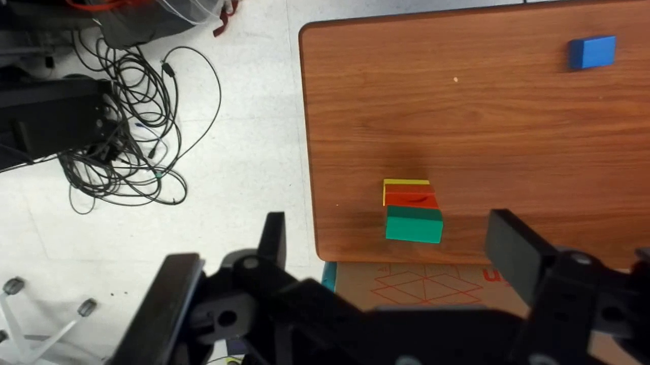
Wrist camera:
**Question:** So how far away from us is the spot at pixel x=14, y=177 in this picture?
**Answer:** Approx. 1665 millimetres

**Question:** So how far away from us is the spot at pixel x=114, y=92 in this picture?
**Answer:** Approx. 1419 millimetres

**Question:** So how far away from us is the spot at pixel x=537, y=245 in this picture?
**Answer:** Approx. 129 millimetres

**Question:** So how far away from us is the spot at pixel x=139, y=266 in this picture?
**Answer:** Approx. 1745 millimetres

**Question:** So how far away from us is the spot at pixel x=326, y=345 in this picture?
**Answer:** Approx. 78 millimetres

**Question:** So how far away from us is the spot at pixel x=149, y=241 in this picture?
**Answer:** Approx. 1677 millimetres

